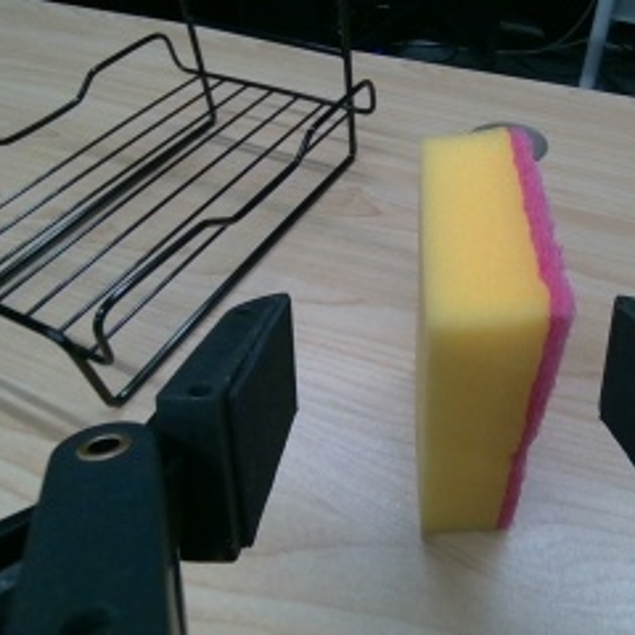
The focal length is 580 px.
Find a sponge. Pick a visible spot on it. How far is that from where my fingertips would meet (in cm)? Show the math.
Where the fingertips would meet: pixel (449, 350), depth ≈ 11.2 cm
Sponge: pixel (496, 292), depth ≈ 12.0 cm
Forward = object depth − fingertip depth = 12.0 − 11.2 = 0.8 cm
Right of the fingertips ≈ 1.0 cm
Down from the fingertips ≈ -1.2 cm
Total distance = √(forward² + right² + down²) = √(0.8² + 1.0² + (-1.2)²) = 1.8 cm
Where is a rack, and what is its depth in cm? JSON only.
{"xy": [130, 202], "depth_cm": 32.3}
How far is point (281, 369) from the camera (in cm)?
9.4
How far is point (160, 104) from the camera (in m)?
0.40
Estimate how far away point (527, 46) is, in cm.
187.0
